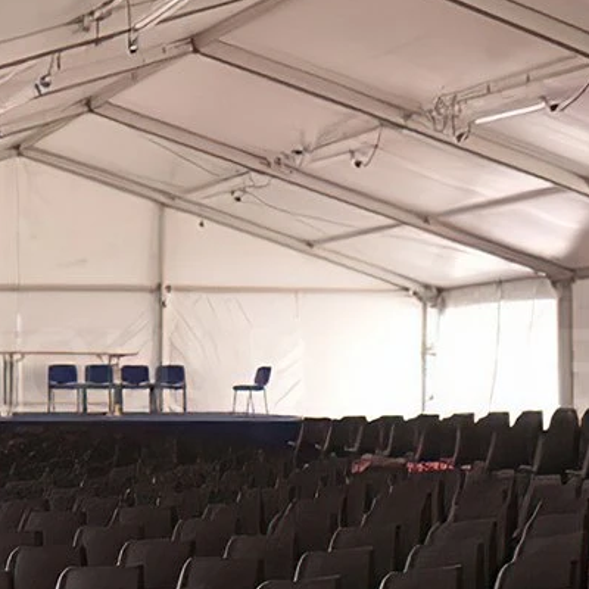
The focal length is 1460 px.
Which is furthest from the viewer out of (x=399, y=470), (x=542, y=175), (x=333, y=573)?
(x=542, y=175)

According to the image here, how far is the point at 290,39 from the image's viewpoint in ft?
53.5

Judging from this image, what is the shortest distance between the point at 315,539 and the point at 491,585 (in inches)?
34.6

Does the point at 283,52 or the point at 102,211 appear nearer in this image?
the point at 283,52

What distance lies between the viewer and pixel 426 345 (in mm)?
26895

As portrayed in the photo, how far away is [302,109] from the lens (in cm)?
1911

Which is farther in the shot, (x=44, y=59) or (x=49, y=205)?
(x=49, y=205)

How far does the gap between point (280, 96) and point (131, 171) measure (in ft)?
22.1

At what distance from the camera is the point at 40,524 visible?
7359mm

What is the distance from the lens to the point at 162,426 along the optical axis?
63.4ft

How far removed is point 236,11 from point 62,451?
529 cm

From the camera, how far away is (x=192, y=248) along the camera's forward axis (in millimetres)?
25928

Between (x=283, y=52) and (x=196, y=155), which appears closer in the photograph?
(x=283, y=52)

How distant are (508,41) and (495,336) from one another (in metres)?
11.2

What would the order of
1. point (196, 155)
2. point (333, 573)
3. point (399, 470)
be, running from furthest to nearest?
point (196, 155)
point (399, 470)
point (333, 573)

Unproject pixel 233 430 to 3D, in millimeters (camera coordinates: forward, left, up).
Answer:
(19056, 798, -1780)

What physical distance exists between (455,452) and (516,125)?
5296mm

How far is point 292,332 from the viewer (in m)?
26.2

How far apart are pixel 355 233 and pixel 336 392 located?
10.7ft

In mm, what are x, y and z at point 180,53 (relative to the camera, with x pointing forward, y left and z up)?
(17402, 1342, 2829)

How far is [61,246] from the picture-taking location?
25.3 m

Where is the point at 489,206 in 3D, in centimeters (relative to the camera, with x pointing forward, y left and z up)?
(2102, -280, 125)

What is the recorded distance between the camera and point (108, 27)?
520 inches
